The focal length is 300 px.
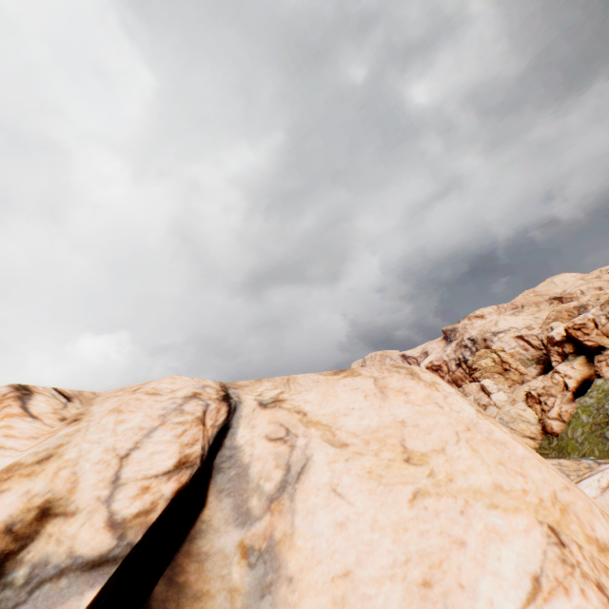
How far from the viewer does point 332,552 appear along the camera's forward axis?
472 centimetres

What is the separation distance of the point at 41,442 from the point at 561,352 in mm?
49394

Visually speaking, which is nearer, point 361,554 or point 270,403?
point 361,554

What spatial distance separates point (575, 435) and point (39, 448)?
41.5 metres

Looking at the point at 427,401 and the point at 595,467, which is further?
the point at 595,467

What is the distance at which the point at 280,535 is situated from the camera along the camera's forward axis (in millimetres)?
4898

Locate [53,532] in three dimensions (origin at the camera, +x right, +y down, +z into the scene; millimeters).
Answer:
(-2906, 2641, 3529)

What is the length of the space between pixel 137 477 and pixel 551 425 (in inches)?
1650

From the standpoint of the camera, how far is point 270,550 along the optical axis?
4.71m

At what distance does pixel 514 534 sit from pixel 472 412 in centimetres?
328

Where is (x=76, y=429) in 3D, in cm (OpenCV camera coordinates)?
(-344, 189, 460)

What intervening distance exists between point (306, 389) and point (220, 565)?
13.8ft

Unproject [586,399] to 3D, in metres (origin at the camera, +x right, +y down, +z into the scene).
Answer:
(29.65, 9.95, 32.00)

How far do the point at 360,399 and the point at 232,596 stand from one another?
4.79m

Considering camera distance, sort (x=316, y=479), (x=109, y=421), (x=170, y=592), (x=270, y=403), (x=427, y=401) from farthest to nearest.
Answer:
1. (x=427, y=401)
2. (x=270, y=403)
3. (x=316, y=479)
4. (x=109, y=421)
5. (x=170, y=592)

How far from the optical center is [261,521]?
5059mm

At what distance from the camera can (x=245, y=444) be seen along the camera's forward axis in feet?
20.7

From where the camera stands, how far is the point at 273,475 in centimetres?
578

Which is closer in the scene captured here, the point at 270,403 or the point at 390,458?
the point at 390,458

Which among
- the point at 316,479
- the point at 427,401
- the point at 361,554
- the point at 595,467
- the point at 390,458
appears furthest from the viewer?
the point at 595,467

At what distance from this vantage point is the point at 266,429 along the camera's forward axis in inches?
264

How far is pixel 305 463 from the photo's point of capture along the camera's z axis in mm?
6016

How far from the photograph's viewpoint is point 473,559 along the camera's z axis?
475cm
